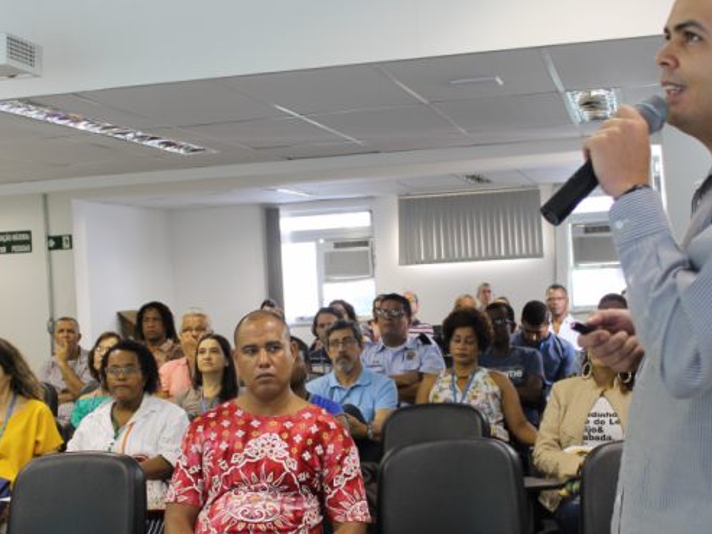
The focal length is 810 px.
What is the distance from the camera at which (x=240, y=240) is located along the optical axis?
39.2 ft

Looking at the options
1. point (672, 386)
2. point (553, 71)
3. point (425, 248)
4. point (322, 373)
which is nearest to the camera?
point (672, 386)

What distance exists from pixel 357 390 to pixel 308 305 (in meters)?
7.60

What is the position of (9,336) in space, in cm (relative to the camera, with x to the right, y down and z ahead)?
(-422, 85, 978)

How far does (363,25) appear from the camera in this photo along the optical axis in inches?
170

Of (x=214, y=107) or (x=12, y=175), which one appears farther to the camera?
(x=12, y=175)

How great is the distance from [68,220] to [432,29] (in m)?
6.46

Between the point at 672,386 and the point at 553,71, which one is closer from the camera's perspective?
the point at 672,386

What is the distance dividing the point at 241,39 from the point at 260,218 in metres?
7.51

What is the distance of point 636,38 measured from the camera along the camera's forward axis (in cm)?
401

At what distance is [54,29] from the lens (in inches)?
185

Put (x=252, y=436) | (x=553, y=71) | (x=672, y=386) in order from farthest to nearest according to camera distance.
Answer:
(x=553, y=71)
(x=252, y=436)
(x=672, y=386)

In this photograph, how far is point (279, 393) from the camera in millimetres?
2574

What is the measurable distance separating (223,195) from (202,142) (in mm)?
3610

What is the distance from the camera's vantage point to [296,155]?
7609 mm

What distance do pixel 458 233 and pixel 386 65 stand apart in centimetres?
692

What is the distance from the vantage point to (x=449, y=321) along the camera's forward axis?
4.55 meters

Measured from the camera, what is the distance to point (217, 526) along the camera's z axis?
94.0 inches

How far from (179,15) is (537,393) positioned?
3134mm

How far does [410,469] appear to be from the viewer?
2.64 m

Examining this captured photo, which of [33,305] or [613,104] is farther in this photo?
[33,305]

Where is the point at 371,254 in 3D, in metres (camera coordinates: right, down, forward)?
(0.23, -0.18, 11.83)

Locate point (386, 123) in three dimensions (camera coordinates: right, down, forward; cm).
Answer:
(23, -109, 618)
